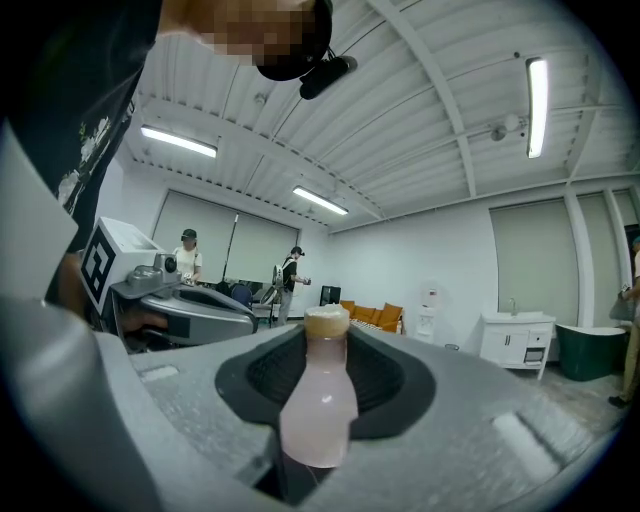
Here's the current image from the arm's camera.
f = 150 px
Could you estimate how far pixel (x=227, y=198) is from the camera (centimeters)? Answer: about 343.4 centimeters
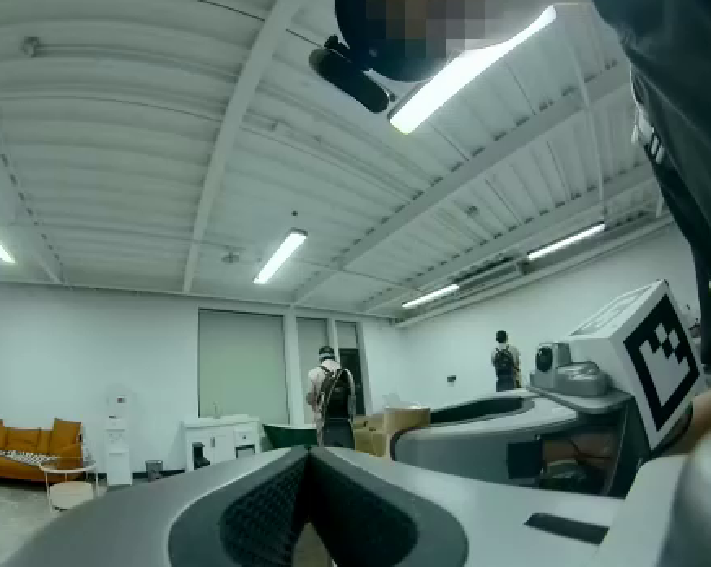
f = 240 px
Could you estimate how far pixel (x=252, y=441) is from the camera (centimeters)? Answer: about 296.6 centimeters
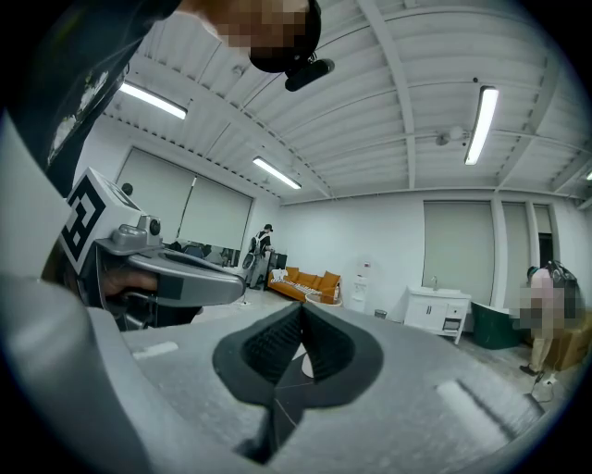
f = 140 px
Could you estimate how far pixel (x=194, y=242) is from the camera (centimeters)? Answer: about 338.8 centimeters
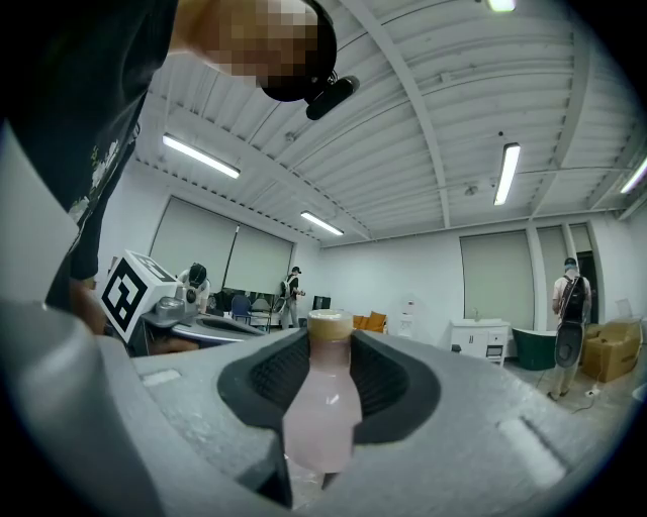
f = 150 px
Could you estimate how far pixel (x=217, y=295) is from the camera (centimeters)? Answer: about 342.4 centimeters
